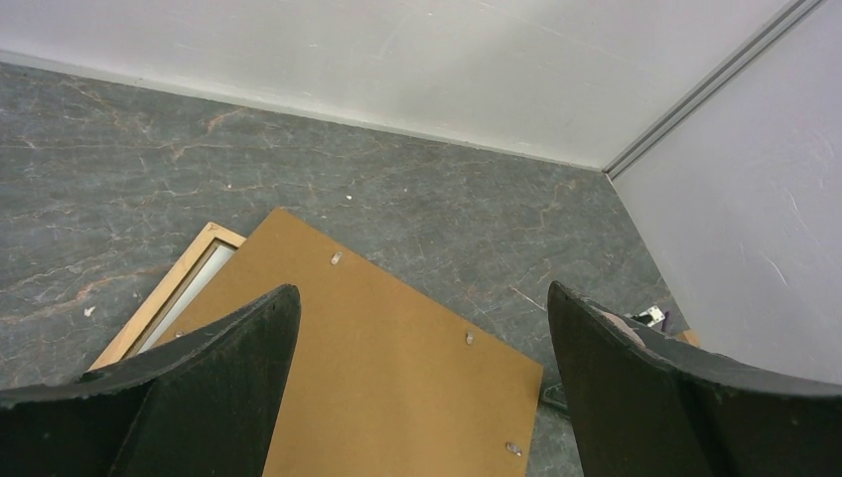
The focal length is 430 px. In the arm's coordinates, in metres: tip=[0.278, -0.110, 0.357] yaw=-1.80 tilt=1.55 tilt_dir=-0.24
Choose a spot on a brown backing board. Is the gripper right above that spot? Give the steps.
Brown backing board: pixel (410, 401)
Going straight down, the gripper lands at: (269, 469)
Offset right in the image ≈ 0.132 m
Offset up in the image ≈ 0.073 m
Image right, in the arm's axes = (cos(yaw), sin(yaw)) = (cos(-1.80), sin(-1.80)) = (-0.227, -0.974)
Image up, in the arm's axes = (-sin(yaw), cos(yaw)) = (0.974, -0.227)
Move = offset right × image right + offset up × image up = 0.132 × (-0.227, -0.974) + 0.073 × (0.974, -0.227) = (0.041, -0.145) m
New position = tip + move = (0.278, -0.110) + (0.041, -0.145) = (0.319, -0.255) m
Length of the move = √(0.041² + (-0.145)²) = 0.151 m
Lined up (within 0.02 m)? 0.151 ≥ 0.02, so no
